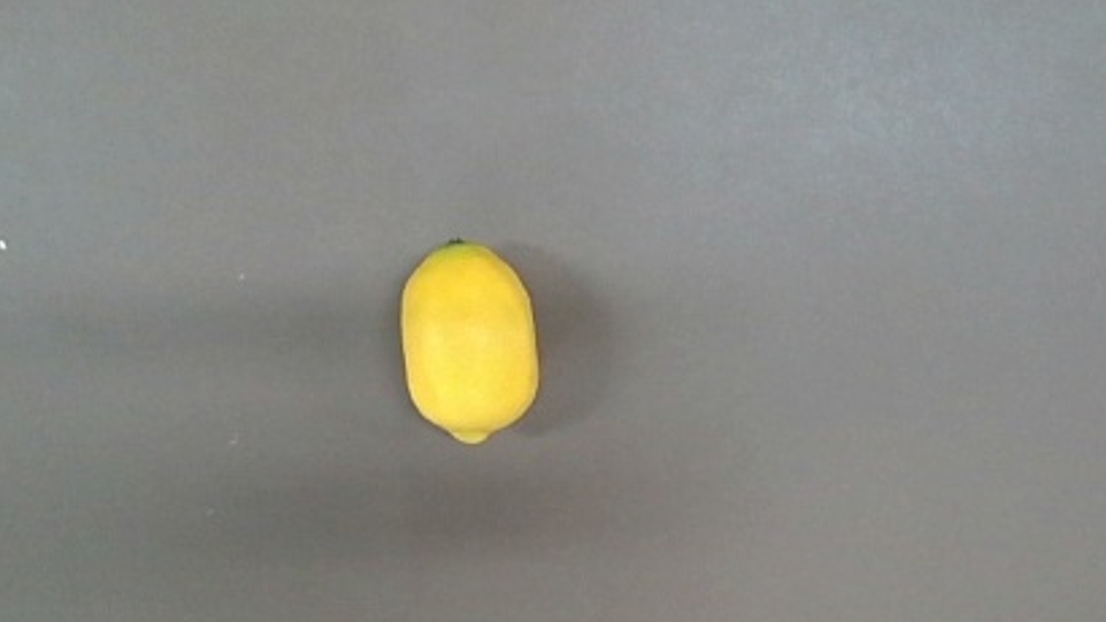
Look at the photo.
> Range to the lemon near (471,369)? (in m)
Approximately 0.456 m
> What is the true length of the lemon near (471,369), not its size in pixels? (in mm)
Approximately 92 mm
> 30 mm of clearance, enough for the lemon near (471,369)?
No
